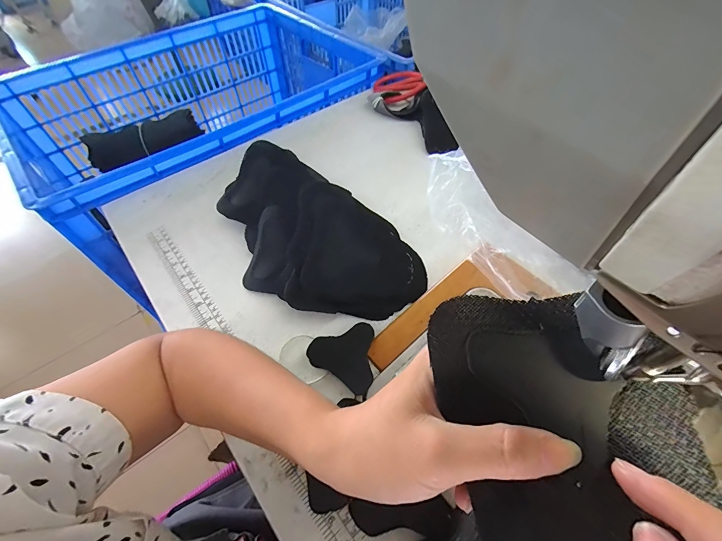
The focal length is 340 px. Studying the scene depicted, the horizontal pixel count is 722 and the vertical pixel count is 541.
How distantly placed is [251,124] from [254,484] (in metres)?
0.541

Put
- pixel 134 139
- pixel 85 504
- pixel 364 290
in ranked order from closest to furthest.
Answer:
pixel 85 504 < pixel 364 290 < pixel 134 139

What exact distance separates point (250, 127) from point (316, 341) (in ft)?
1.416

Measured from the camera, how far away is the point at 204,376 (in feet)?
0.797

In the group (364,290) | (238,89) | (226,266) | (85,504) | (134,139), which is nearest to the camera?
(85,504)

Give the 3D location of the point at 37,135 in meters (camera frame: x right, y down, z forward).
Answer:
(-0.738, -0.309, 0.770)

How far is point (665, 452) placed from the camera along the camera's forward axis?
0.128 metres

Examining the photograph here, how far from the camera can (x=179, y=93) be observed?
37.28 inches

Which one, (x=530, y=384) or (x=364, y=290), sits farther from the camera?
(x=364, y=290)

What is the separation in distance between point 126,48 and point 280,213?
74.3 cm

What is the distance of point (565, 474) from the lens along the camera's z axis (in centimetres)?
13.7

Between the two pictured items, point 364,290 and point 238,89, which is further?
point 238,89

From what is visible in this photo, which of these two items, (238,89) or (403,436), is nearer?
(403,436)

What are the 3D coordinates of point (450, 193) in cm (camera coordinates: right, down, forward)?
(10.8, -9.3, 40.8)

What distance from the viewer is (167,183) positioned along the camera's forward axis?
536 millimetres

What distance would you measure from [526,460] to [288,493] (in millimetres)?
232

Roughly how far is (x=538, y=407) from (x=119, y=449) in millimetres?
249

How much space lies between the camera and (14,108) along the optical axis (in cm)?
72.2

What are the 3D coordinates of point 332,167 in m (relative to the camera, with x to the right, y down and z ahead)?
(-0.046, -0.165, 0.542)

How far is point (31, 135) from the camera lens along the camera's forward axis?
74.9cm

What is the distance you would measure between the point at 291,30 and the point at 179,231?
780mm

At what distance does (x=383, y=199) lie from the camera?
0.504 m

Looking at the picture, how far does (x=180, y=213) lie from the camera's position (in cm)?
48.8
